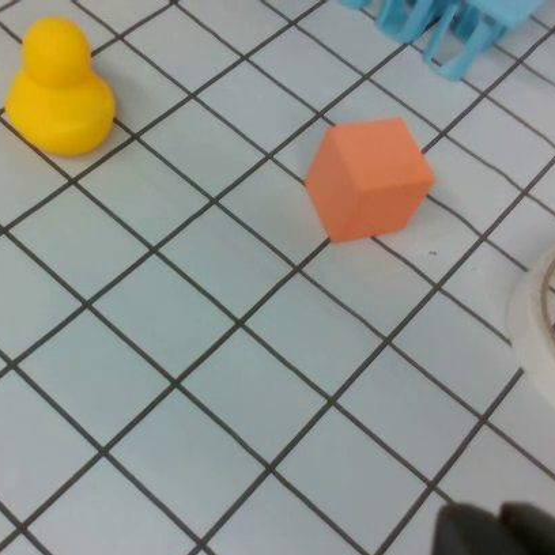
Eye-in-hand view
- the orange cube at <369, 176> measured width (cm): 5
